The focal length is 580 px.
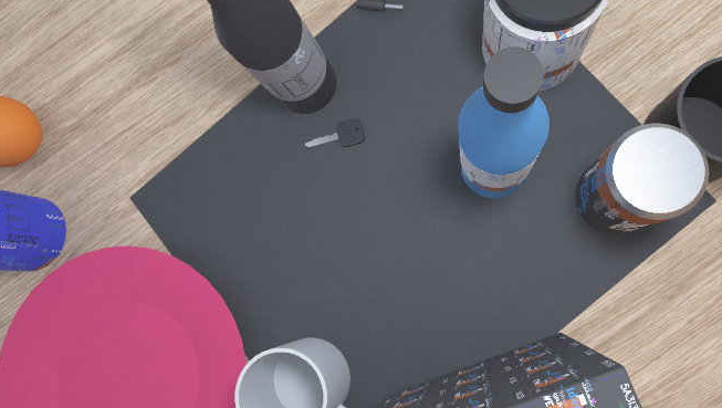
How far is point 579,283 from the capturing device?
0.490 meters

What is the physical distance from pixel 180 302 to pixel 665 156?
425 mm

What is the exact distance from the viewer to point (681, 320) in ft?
1.549

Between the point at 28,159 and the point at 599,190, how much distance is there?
53.8 centimetres

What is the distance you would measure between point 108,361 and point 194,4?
36.0 cm

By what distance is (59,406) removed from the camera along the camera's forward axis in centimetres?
55.9

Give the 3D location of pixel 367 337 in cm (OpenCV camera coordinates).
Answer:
(0.6, 12.1, 51.8)

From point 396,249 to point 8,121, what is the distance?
382mm

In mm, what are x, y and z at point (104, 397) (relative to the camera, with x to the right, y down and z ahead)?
(-242, 183, 553)

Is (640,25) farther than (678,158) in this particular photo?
Yes

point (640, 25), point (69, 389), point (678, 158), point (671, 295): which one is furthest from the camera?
point (69, 389)

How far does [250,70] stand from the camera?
0.453 metres

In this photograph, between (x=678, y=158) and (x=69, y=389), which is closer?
(x=678, y=158)

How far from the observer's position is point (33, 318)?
56.5 centimetres

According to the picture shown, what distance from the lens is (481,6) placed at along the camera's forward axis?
21.27 inches

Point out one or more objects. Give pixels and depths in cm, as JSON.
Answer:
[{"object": "plug", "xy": [376, 4], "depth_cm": 54.9}, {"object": "bottle", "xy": [261, 29], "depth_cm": 40.3}]

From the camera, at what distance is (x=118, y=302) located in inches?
22.16

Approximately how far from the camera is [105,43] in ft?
2.002
